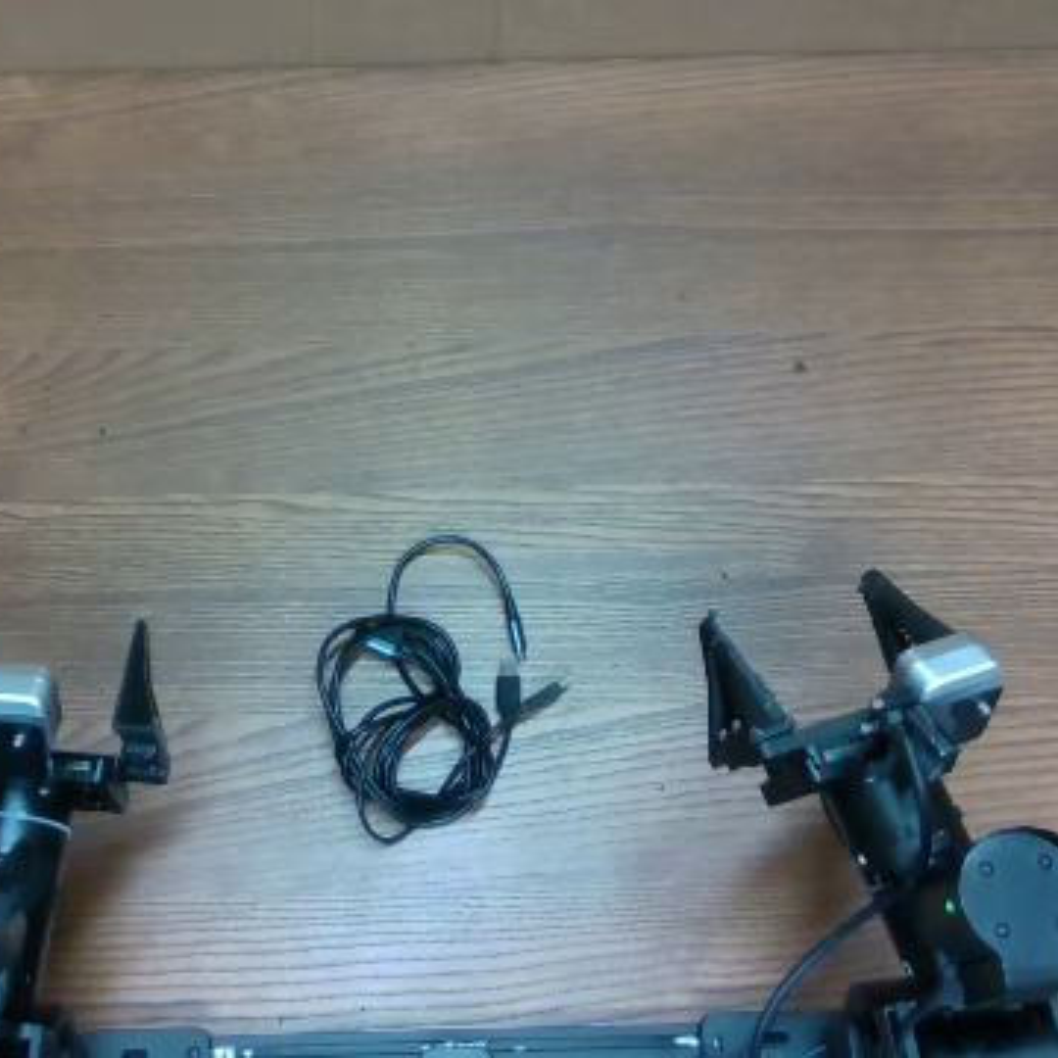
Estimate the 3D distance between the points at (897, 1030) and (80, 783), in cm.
42.2
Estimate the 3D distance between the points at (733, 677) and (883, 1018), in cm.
18.1
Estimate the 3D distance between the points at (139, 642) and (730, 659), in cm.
32.1
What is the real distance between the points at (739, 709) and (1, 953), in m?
0.38
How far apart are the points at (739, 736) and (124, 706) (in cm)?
31.8
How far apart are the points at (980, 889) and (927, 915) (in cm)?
4.7
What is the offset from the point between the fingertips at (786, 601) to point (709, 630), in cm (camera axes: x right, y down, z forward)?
-4.7, 1.5, -1.7
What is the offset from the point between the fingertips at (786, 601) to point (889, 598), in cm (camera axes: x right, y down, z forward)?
5.3, -0.2, -1.1
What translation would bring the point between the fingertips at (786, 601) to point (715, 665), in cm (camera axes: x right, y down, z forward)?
-4.2, 3.5, -1.2
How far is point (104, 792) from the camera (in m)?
0.71
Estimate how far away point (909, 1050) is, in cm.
63.7
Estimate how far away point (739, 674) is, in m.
0.70
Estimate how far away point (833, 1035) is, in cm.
72.5
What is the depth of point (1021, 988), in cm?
57.2
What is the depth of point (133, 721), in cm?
70.2
